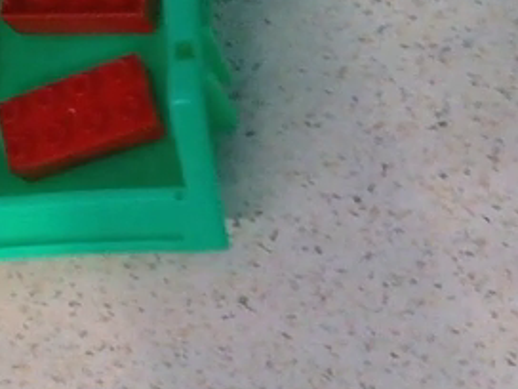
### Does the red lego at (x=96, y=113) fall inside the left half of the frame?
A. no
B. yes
B

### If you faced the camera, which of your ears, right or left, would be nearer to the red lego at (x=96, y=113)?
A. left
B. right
B

